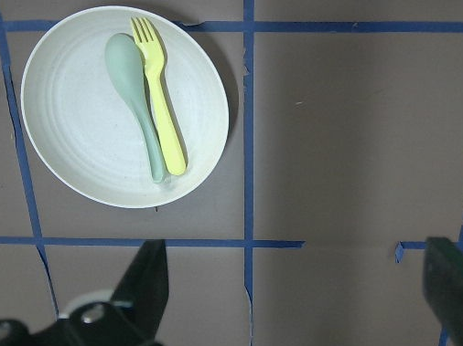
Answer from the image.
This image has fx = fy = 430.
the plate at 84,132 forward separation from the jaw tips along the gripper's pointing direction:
28.1cm
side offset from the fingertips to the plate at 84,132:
left: 20.2cm
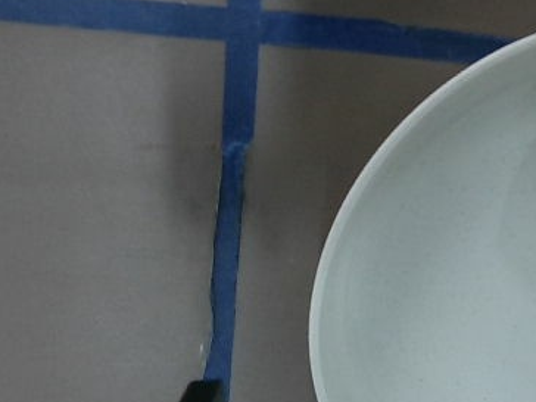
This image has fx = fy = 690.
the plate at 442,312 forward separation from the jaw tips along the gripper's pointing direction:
9.3cm
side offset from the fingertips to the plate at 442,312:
right: 1.5cm
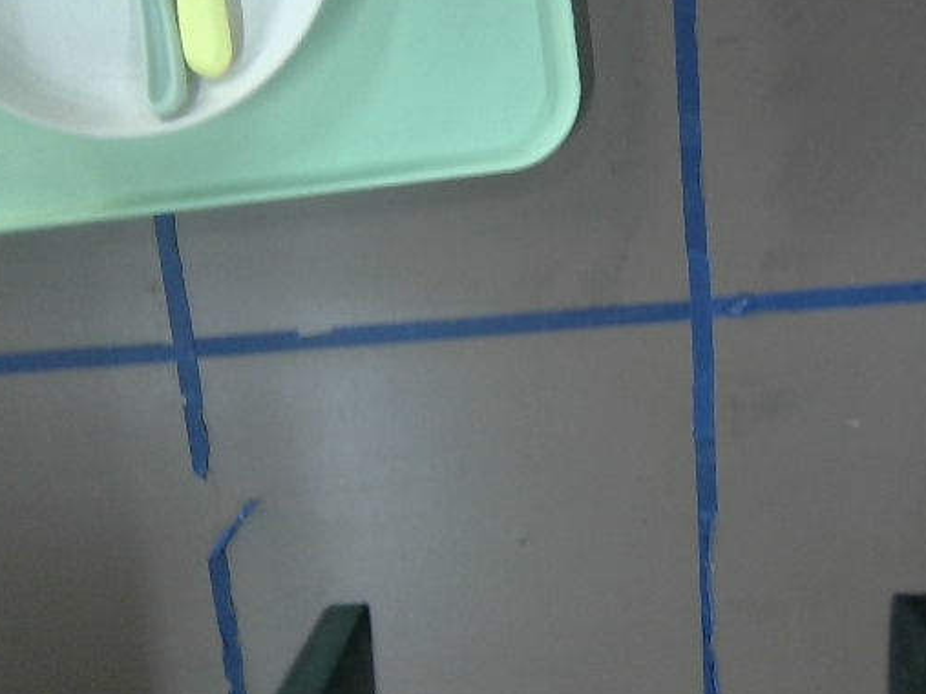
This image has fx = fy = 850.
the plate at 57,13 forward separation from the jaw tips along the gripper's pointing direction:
22.2cm
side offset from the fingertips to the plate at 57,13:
left: 23.3cm
